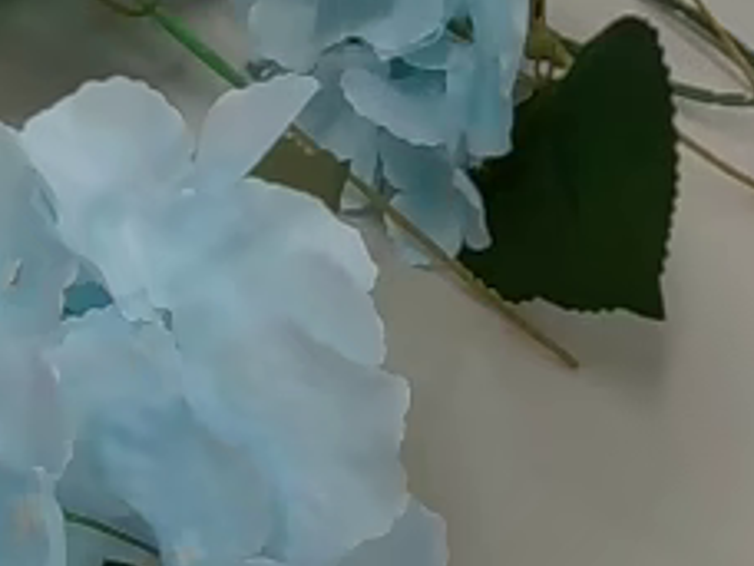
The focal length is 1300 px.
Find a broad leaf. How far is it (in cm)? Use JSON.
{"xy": [586, 190], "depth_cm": 36.3}
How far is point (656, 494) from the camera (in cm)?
37.2
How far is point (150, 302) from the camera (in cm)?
20.8
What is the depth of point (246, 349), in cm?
20.6
